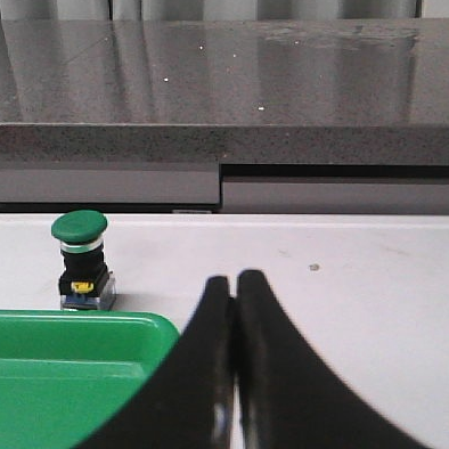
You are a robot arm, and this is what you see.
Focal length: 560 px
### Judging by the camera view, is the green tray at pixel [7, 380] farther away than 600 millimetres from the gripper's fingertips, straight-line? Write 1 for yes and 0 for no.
0

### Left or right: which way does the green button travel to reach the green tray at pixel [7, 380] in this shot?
Left.

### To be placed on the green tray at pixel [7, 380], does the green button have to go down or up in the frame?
Down.

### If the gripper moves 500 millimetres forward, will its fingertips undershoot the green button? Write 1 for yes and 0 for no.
0

